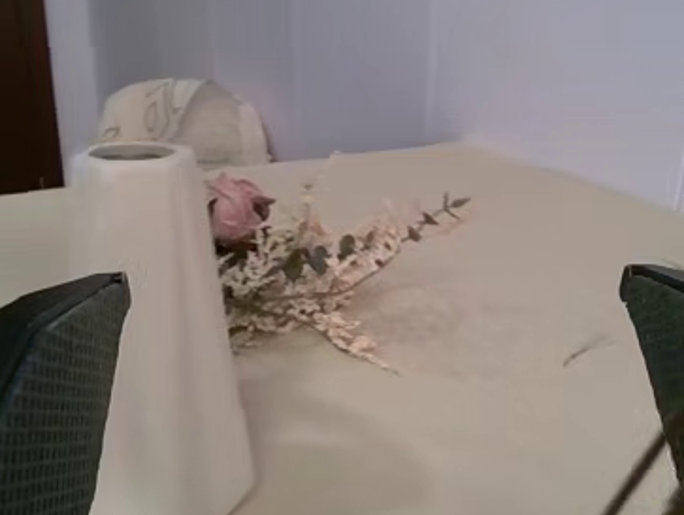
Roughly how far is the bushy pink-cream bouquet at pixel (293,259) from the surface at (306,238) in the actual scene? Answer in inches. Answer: 0.6 in.
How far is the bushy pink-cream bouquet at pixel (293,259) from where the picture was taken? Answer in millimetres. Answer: 442 mm.
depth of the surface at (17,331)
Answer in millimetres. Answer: 76 mm.
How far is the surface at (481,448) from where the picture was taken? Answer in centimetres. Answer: 36.0 cm.
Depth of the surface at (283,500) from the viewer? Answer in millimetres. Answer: 318 mm.
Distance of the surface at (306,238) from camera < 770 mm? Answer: Yep.
